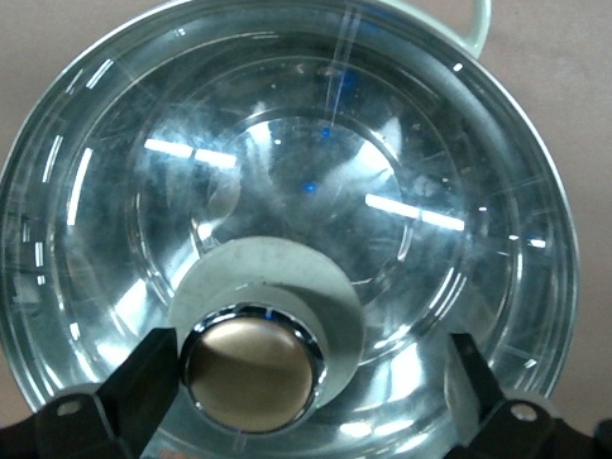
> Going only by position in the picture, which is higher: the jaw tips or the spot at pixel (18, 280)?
the spot at pixel (18, 280)
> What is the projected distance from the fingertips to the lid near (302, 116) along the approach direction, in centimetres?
10.6 centimetres
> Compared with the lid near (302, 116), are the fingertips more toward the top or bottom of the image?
bottom
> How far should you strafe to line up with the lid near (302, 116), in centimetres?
1.2 centimetres to the left
